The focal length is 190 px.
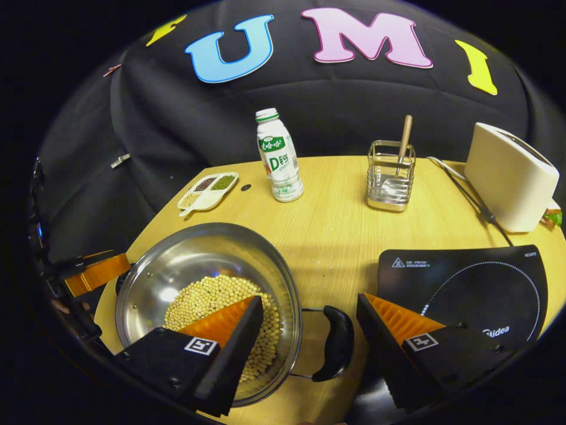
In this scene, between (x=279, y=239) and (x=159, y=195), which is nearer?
(x=279, y=239)

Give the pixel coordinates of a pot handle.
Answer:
[336,342]

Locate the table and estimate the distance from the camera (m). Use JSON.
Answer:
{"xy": [336, 230], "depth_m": 0.294}

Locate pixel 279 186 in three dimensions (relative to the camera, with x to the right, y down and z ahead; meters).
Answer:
(-0.007, -0.056, 0.364)

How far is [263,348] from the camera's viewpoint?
0.15 meters

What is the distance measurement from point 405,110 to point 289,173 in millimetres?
482

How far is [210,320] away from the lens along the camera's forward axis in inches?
3.94

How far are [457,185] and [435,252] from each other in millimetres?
289

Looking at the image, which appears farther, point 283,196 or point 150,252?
point 283,196

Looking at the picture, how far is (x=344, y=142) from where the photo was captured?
0.58 meters

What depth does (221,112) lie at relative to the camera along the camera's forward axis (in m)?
0.58

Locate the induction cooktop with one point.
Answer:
[477, 283]

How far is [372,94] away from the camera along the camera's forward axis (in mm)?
429

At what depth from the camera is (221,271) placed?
0.25 metres

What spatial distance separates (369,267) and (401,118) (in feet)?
1.84

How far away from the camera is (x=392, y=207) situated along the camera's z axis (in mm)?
278

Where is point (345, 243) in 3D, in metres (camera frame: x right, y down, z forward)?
(0.093, 0.053, 0.270)

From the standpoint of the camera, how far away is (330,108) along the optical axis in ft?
1.67

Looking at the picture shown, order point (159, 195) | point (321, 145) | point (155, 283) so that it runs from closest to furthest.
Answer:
point (155, 283), point (321, 145), point (159, 195)

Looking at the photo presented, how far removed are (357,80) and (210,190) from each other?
1.893 ft
